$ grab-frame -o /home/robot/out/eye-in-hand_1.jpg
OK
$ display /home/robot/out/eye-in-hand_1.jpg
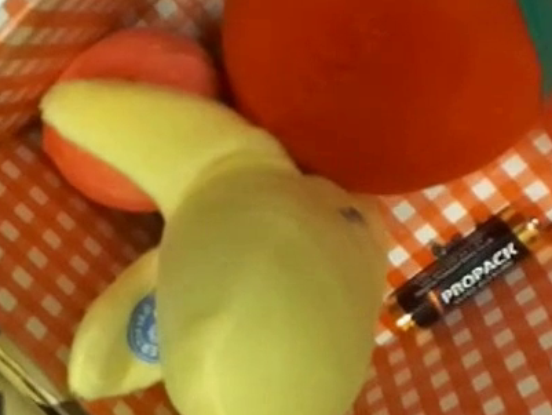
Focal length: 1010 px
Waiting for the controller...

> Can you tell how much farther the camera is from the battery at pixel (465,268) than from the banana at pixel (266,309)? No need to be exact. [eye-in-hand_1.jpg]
~12 cm
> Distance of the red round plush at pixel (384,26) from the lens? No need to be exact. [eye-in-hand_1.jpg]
~24 cm
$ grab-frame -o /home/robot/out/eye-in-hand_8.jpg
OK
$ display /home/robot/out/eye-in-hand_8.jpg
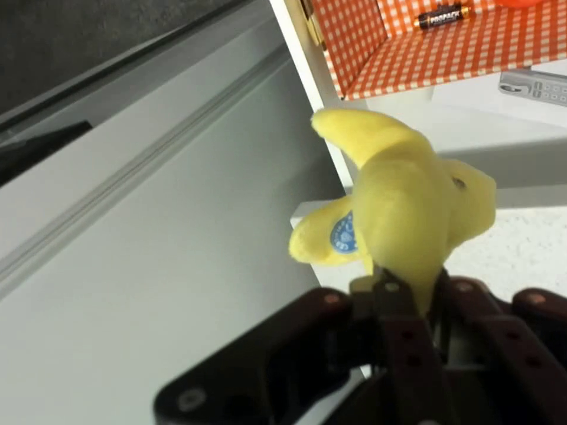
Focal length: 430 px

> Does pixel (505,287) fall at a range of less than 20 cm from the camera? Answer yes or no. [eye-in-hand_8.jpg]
no
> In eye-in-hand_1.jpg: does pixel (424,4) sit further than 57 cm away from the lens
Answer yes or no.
no
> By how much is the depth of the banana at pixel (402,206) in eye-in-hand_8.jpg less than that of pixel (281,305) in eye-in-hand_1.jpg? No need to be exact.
6 cm
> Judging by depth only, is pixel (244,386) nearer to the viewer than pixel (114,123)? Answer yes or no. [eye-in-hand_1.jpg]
yes
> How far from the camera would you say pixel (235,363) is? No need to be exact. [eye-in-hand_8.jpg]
~10 cm
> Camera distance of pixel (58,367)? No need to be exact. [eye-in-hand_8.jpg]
~34 cm
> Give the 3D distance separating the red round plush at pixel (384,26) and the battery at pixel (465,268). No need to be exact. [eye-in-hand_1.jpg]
~11 cm
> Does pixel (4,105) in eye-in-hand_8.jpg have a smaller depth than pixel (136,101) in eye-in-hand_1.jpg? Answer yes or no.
no
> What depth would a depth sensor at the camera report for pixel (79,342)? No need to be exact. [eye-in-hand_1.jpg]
~25 cm
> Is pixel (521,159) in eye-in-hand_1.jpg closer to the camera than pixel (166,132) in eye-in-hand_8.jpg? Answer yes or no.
yes
